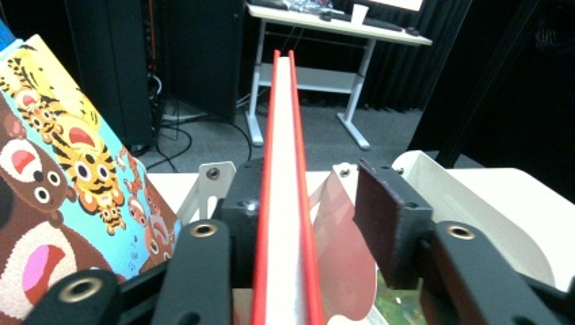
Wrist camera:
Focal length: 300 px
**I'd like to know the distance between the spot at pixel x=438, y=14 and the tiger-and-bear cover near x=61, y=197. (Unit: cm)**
around 276.5 centimetres

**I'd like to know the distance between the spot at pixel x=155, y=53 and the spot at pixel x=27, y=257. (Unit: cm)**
around 192.3 centimetres

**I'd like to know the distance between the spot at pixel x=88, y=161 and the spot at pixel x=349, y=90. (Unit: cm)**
around 219.7 centimetres

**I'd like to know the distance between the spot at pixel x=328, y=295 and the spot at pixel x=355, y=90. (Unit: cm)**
around 204.3 centimetres

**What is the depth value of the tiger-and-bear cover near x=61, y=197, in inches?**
around 4.1 inches

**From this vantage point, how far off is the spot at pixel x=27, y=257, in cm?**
around 8.1 centimetres

